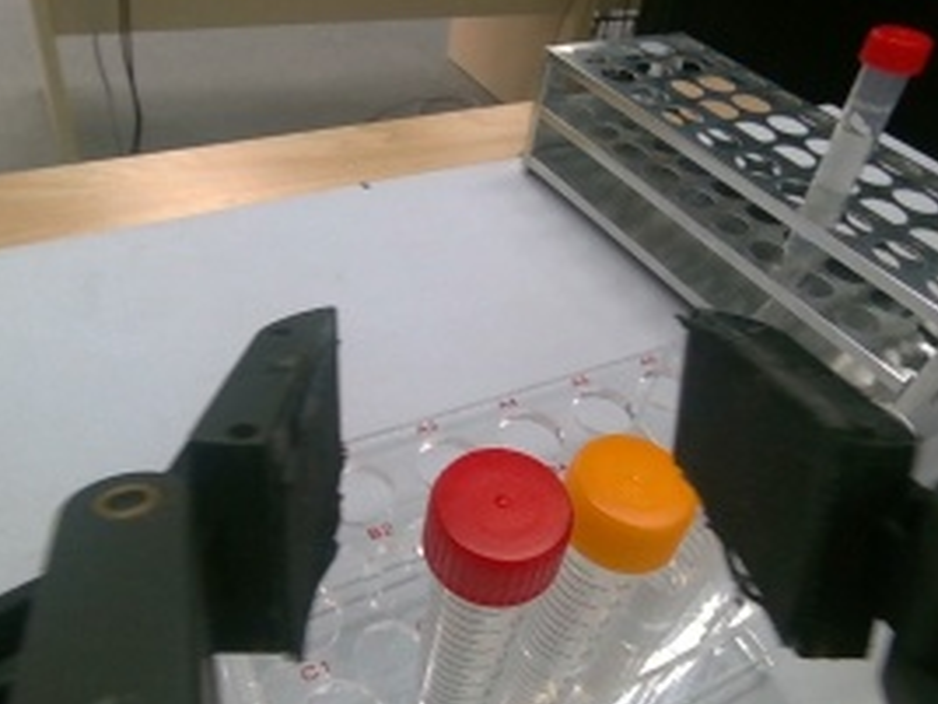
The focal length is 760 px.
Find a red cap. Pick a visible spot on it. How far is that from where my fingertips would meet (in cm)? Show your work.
Where the fingertips would meet: pixel (501, 371), depth ≈ 11.2 cm
Red cap: pixel (498, 523), depth ≈ 10.3 cm
Ahead = object depth − fingertip depth = 10.3 − 11.2 = -0.9 cm
Right of the fingertips ≈ -0.1 cm
Down from the fingertips ≈ 2.1 cm
Straight-line distance = √(ahead² + right² + down²) = √((-0.9)² + (-0.1)² + 2.1²) = 2.3 cm
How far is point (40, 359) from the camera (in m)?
0.289
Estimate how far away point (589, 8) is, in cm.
170.8
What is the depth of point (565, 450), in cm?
19.5
